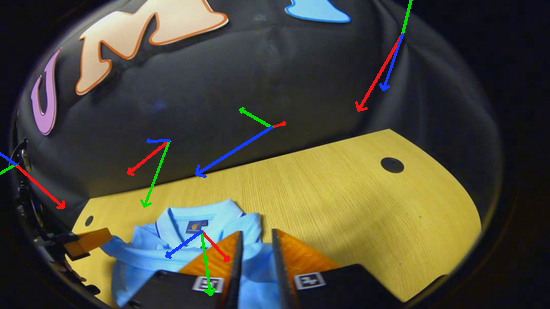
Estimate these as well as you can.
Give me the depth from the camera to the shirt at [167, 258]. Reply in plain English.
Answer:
Around 14.9 centimeters.
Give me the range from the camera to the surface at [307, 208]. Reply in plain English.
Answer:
Close to 23.8 centimeters.
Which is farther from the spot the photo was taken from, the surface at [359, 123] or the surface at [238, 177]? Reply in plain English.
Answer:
The surface at [359, 123] sits farther back.
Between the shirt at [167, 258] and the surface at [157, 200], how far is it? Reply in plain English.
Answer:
approx 18.3 centimeters
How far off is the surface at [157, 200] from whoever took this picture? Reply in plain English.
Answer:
The camera is 28.4 centimeters from the surface at [157, 200].
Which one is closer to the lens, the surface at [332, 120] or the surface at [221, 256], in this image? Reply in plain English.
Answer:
The surface at [221, 256], by the look of it.
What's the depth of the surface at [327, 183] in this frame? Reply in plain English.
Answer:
Somewhere near 27.8 centimeters.
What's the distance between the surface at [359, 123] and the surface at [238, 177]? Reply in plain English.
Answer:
Best guess: 35.1 centimeters.
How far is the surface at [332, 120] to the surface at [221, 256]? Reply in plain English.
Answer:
Around 37.2 centimeters, point to point.
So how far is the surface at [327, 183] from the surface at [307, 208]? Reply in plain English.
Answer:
It comes to 6.8 centimeters.
